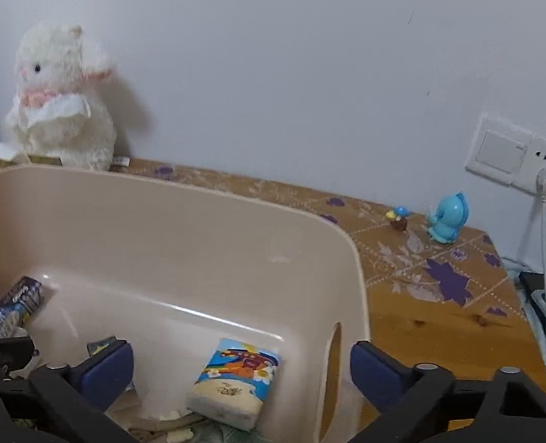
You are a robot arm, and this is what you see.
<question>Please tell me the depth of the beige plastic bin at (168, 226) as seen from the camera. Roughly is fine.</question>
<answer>About 28 cm.</answer>
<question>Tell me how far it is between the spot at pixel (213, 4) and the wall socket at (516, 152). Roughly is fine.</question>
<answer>About 47 cm.</answer>
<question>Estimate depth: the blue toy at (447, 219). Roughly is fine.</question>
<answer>About 48 cm.</answer>
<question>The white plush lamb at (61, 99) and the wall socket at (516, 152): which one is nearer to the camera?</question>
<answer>The white plush lamb.</answer>
